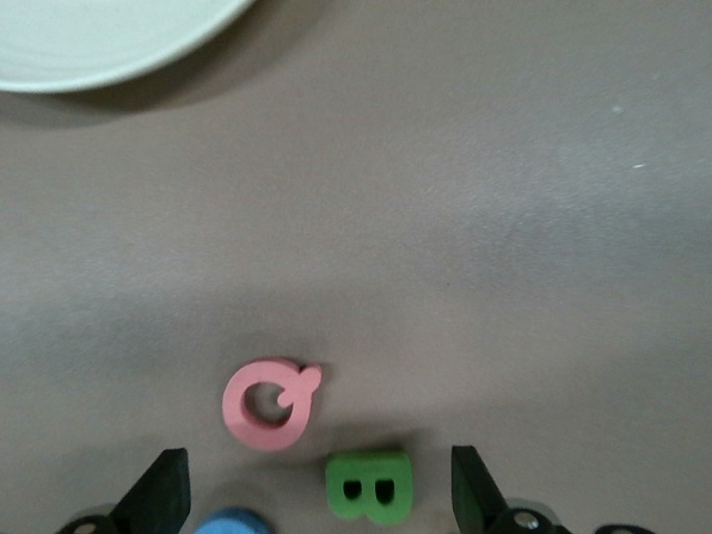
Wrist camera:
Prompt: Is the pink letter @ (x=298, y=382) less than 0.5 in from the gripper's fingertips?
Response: no

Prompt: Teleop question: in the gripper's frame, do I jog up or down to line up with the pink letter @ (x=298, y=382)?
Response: up

